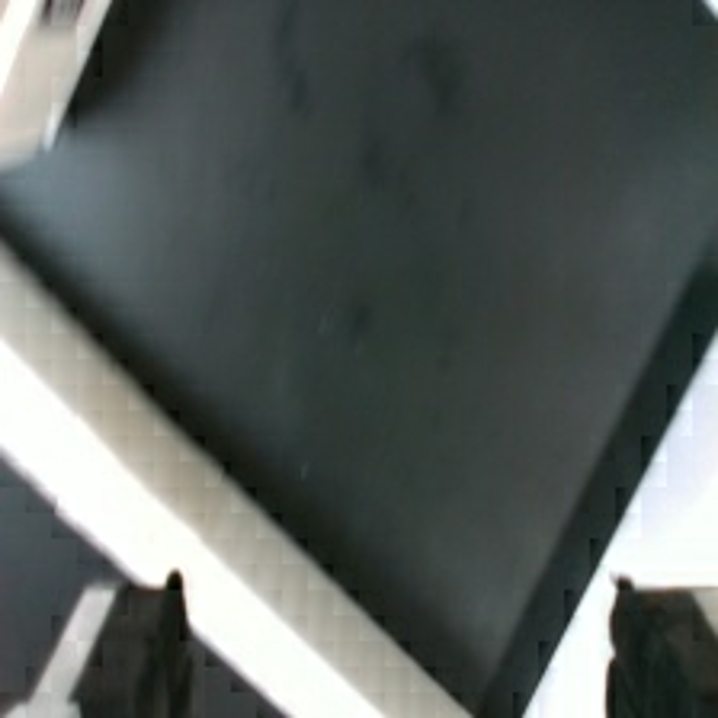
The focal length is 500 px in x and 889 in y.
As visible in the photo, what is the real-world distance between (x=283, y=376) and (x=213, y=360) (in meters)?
0.029

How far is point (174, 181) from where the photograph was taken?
0.196 m

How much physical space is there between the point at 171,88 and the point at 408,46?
8.9 centimetres

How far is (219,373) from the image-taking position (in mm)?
210

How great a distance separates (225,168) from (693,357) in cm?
19.0

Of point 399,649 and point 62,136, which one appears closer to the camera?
point 62,136

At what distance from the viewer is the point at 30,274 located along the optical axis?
0.204m

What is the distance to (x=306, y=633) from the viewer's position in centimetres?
21.6

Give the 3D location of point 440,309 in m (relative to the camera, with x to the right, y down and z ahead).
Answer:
(0.031, -0.010, 0.203)

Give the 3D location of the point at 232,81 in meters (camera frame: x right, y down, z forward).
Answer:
(-0.049, -0.057, 0.189)

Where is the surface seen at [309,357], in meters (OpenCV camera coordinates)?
(-0.023, 0.001, 0.208)

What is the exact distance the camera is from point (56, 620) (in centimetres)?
23.4

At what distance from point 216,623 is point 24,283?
11.0 cm

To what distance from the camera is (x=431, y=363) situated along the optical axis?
0.208 meters

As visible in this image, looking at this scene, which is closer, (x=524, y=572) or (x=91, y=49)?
(x=91, y=49)

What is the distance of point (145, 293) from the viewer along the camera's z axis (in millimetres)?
204

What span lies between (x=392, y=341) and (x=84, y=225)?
0.407ft

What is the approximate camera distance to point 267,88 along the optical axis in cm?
18.9

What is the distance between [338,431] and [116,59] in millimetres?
116

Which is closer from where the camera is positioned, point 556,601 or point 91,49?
point 91,49

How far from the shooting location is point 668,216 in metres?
0.194
